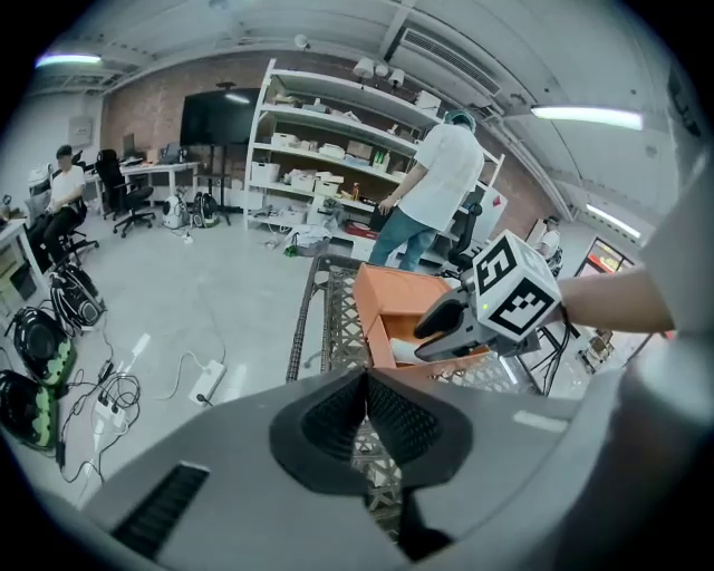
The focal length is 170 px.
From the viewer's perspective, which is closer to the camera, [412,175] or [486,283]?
[486,283]

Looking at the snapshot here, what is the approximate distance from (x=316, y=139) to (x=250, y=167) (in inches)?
39.29

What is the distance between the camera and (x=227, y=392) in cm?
63.0

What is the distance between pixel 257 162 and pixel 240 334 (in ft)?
6.003

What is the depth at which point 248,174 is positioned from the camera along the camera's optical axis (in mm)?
1526

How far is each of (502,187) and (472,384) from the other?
4015mm

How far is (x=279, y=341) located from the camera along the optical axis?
972 mm

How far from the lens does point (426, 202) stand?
1009 mm

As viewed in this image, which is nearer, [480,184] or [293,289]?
[293,289]

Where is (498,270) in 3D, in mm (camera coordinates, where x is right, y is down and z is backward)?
(140, -13, -143)

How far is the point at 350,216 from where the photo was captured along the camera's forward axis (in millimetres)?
2484

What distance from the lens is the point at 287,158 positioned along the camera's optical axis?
1945mm

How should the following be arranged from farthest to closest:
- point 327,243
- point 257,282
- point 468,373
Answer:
point 327,243 → point 257,282 → point 468,373

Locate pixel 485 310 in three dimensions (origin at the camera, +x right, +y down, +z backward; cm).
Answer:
(12.1, 2.7, -13.9)

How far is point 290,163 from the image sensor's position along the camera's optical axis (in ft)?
6.527

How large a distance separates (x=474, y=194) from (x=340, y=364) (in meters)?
2.975

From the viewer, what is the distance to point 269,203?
2276 millimetres

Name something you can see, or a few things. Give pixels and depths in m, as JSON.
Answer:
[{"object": "box", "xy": [402, 298], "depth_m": 0.335}, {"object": "person", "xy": [431, 189], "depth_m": 0.960}]
